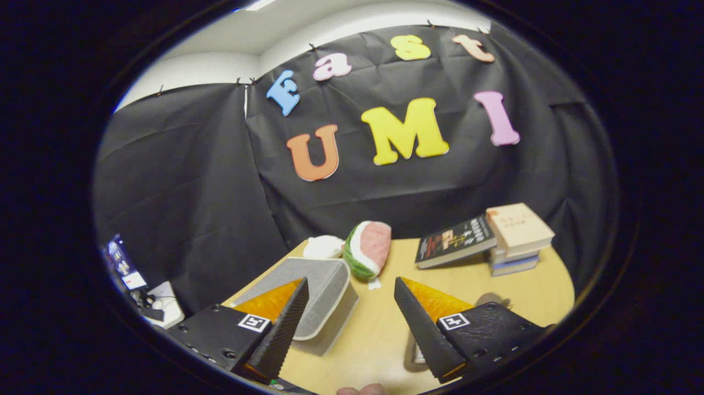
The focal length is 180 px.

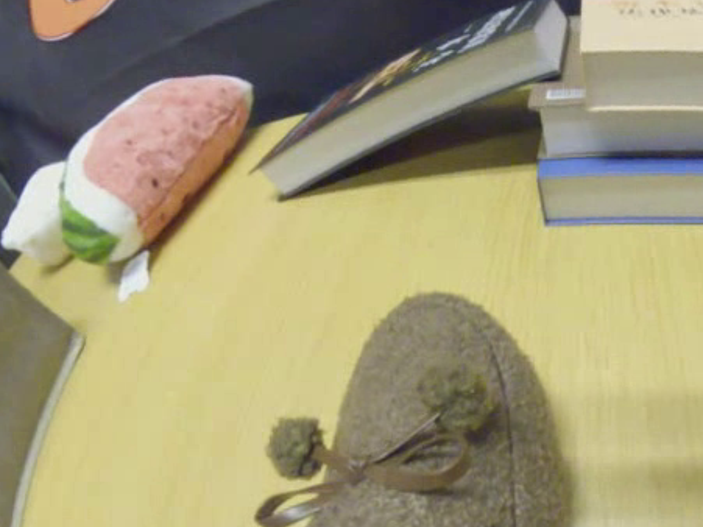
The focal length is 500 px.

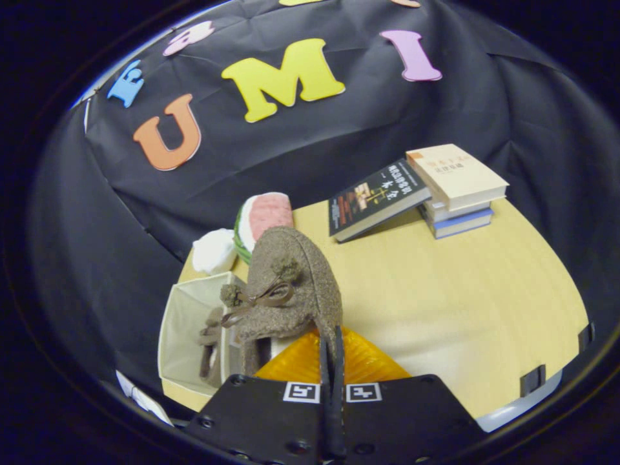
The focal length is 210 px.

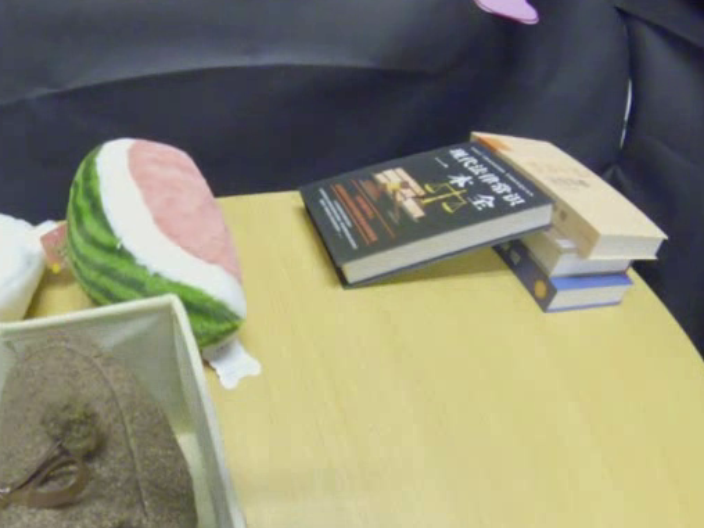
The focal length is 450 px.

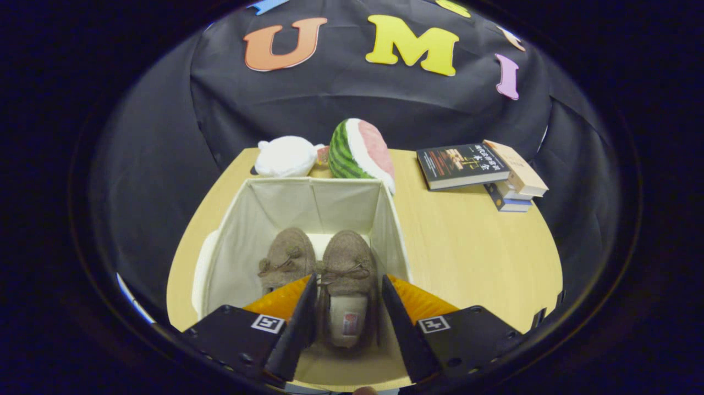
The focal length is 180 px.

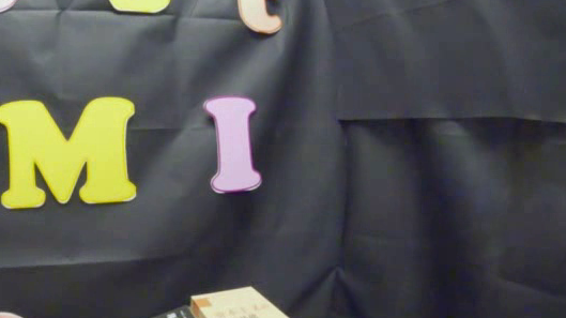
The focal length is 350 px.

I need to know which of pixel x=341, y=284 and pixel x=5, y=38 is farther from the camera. Pixel x=341, y=284
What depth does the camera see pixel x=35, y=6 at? 67.4 cm
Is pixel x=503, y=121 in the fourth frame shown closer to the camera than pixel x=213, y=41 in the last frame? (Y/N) Y
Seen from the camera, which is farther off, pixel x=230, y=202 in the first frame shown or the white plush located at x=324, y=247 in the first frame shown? Pixel x=230, y=202 in the first frame shown
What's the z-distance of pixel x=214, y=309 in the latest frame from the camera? 66.8 cm
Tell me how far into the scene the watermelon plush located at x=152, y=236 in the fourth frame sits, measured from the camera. 31.8 cm
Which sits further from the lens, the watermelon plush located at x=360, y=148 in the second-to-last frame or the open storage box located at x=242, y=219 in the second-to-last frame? The watermelon plush
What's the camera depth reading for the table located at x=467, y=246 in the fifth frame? 32.9 cm
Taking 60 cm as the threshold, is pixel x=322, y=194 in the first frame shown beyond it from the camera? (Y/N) Y
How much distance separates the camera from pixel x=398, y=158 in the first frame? 77.7 cm
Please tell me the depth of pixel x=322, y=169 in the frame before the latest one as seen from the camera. 49.9 cm
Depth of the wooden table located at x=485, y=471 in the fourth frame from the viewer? 31.6 cm
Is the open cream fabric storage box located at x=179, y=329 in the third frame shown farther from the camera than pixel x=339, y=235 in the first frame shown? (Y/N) N
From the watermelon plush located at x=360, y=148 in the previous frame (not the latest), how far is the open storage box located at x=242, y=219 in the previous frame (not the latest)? 26.7 cm
